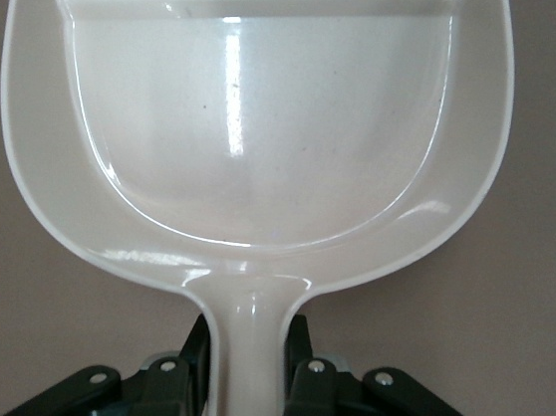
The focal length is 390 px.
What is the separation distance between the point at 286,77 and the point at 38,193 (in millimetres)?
133

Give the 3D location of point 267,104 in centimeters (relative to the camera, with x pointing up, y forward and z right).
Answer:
(5.7, 21.0, -0.6)

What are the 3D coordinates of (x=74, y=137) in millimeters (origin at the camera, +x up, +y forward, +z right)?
(37, 199, -106)

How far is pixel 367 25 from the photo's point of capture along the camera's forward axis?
0.672 feet

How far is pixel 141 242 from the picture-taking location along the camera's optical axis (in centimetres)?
18.0

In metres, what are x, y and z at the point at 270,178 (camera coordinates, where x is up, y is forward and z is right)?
(0.016, 0.211, -0.004)

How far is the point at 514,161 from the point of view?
0.226 metres

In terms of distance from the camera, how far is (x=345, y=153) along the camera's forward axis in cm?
21.0

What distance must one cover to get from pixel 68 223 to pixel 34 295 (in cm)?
10.1

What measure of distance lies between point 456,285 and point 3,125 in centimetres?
24.7

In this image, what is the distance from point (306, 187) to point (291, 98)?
0.162 feet

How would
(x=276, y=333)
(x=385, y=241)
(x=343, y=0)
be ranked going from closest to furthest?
(x=276, y=333) < (x=385, y=241) < (x=343, y=0)

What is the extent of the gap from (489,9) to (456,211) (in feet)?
0.344

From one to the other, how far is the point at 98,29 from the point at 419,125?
18.1 cm

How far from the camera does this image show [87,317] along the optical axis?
231 millimetres

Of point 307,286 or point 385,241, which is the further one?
point 385,241

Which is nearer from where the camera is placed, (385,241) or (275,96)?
(385,241)

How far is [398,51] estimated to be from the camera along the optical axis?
206mm

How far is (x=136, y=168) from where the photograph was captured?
0.688ft

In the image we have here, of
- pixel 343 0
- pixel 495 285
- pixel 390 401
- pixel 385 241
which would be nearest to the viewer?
pixel 390 401

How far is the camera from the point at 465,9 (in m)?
0.197

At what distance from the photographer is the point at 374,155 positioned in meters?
0.209

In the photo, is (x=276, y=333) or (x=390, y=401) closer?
(x=390, y=401)
